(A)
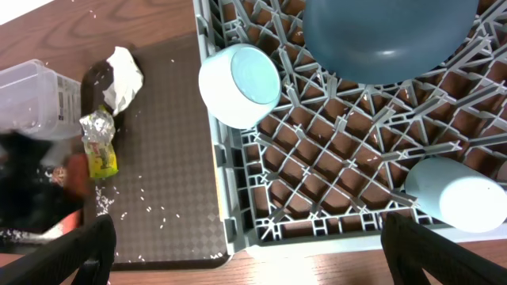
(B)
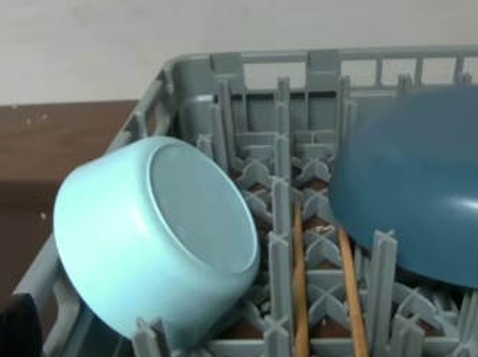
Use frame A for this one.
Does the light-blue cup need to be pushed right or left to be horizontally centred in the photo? Left
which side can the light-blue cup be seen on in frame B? Left
